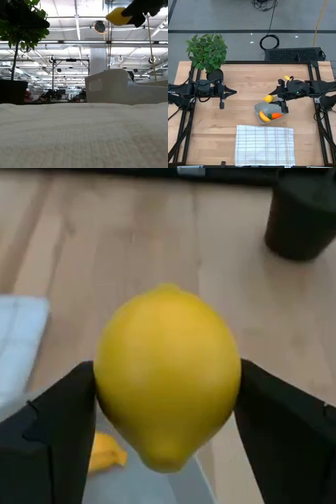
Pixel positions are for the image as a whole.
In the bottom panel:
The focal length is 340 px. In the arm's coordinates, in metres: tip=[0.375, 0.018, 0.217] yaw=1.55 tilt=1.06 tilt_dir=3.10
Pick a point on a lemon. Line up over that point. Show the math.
Lemon: at (168, 376)
Spot straight below the gripper: (164, 375)
Offset right in the picture: about -0.003 m
Offset up in the picture: about -0.015 m
Picture right, in the arm's axes = (cos(yaw), sin(yaw)) = (cos(1.55), sin(1.55)) = (0.021, 1.000)
Picture up, in the arm's axes = (-sin(yaw), cos(yaw)) = (-1.000, 0.021)
Move = offset right * picture right + offset up * picture up = -0.003 * (0.021, 1.000) + (-0.015) * (-1.000, 0.021) = (0.015, -0.003) m
Target = tip + move = (0.375, 0.018) + (0.015, -0.003) = (0.390, 0.015) m
Distance to move = sqrt(0.015^2 + (-0.003)^2) = 0.015 m
Lined up to begin with (within 0.02 m)? 0.015 < 0.02, so yes
